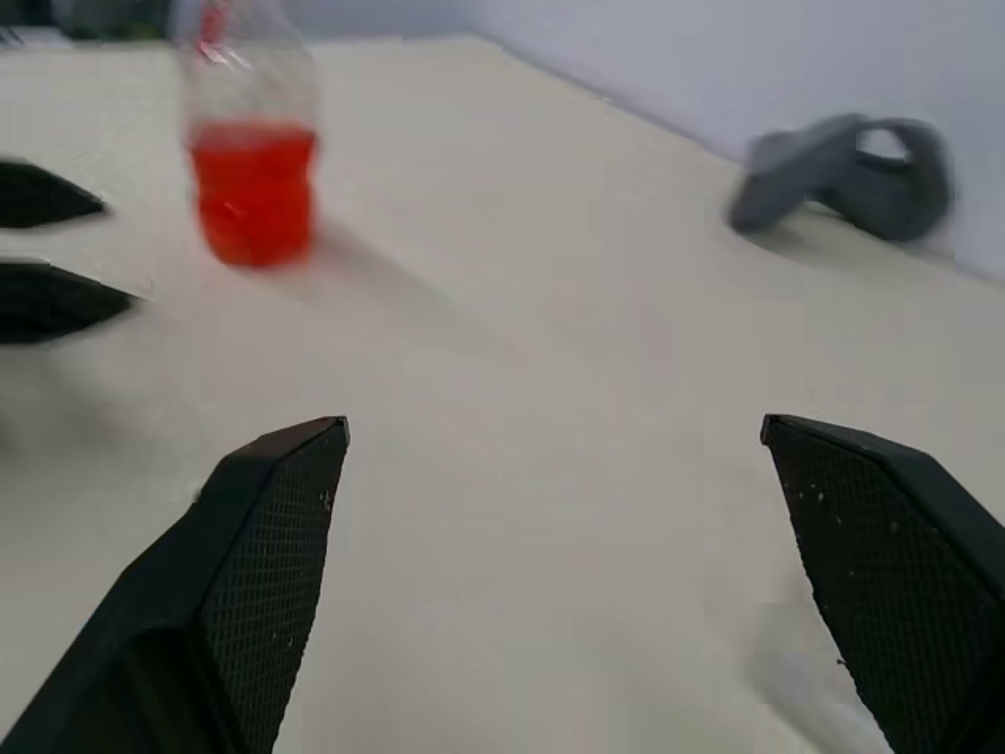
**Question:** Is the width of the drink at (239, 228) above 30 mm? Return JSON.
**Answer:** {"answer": true}

